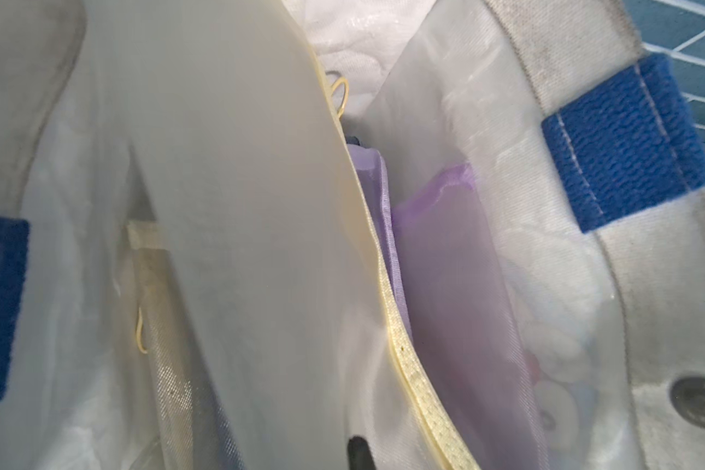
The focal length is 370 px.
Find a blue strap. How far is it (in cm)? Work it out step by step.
Location: (626, 148)
Edges: (601, 83), (649, 207)
Size in the image = sqrt((649 - 601)^2 + (207 - 83)^2) = 133 px
Actual size ≈ 3.7 cm
Distance = focal length * actual size / size in the image = 370 * 3.7 / 133 = 10.3 cm
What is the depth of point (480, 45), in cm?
13.3
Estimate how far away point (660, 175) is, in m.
0.103
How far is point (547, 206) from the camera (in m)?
0.130
